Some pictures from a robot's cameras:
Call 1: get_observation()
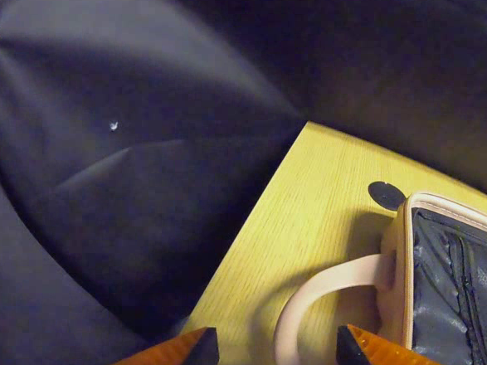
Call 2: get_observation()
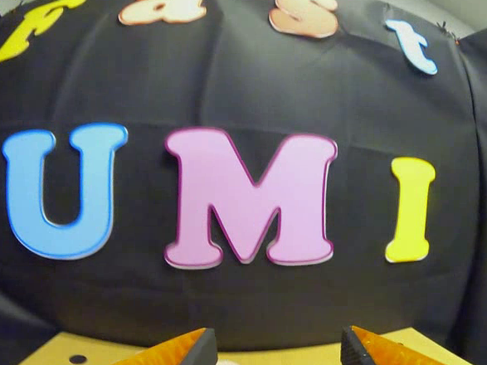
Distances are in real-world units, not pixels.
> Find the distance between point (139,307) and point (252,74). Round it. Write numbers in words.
sixty-three centimetres
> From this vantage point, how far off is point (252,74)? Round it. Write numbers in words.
fifty-four centimetres
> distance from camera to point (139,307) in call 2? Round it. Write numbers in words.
fifty-two centimetres
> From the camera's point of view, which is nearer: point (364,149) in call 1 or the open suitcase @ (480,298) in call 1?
the open suitcase @ (480,298) in call 1
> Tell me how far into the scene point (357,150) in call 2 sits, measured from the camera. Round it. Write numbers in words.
fifty-seven centimetres
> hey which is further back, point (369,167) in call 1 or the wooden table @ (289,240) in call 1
point (369,167) in call 1
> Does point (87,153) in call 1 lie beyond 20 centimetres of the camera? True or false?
true
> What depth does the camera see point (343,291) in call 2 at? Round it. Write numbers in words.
fifty-seven centimetres
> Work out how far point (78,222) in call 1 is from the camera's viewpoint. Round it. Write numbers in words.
thirty-two centimetres
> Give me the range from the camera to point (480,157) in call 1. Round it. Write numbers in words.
twenty-eight centimetres
